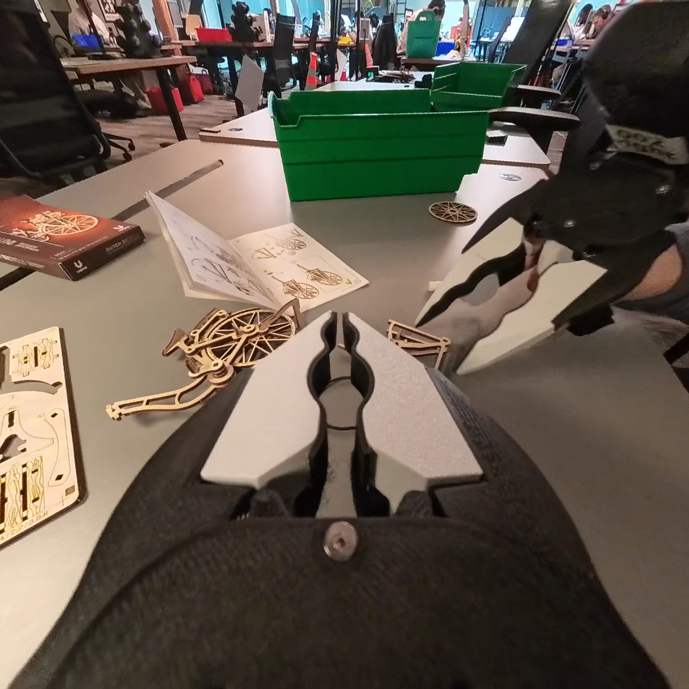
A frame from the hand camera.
The camera sees the surface at [484, 156] at a depth of 22.6 inches.
The surface at [536, 350] sits 9.1 inches from the camera.
Of the two, the surface at [655, 47] and the surface at [278, 406], the one nearest the camera is the surface at [278, 406].
The camera sees the surface at [657, 490] at a depth of 6.3 inches.
The segment joining the surface at [603, 265] and the surface at [536, 350] has a length of 3.1 inches.
